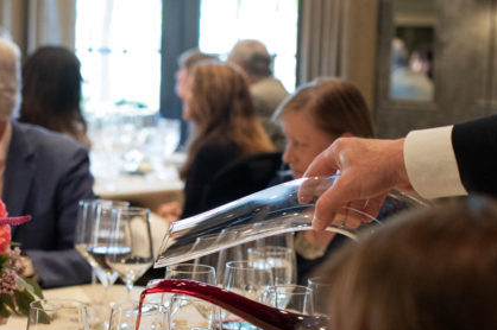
The distance from the camera to the white shirt cuff is 1.80 m.
